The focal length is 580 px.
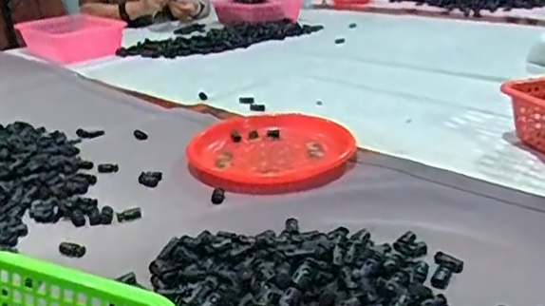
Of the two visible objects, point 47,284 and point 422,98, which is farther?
point 422,98

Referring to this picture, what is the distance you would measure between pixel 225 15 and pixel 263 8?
0.496 ft

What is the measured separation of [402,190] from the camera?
71.7 centimetres

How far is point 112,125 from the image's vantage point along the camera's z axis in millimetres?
1002

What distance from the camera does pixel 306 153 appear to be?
33.76 inches

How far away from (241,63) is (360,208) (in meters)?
0.793

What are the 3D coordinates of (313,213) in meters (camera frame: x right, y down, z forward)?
(0.047, 0.069, 0.661)

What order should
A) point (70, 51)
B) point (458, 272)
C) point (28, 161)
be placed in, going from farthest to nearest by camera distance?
point (70, 51) > point (28, 161) > point (458, 272)

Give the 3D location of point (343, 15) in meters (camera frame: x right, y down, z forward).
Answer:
(0.314, -0.608, 2.566)

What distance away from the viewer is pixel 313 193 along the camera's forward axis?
2.361 feet

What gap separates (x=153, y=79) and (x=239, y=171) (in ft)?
2.628

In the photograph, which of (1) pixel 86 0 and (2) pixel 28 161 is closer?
(2) pixel 28 161

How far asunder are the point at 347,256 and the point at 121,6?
2032mm

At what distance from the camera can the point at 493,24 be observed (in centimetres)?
215.2

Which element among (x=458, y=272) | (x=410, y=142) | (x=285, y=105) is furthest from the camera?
(x=285, y=105)

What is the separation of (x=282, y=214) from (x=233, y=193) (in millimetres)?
98

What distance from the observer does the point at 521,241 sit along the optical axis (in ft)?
1.941

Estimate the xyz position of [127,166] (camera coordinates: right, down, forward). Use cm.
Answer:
(-20.5, 1.9, 81.8)

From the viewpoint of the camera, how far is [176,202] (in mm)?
726

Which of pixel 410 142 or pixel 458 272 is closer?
pixel 458 272

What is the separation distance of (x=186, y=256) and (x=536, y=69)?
3.740 feet

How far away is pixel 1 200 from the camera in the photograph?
0.720 metres

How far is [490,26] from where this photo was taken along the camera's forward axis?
2133 mm
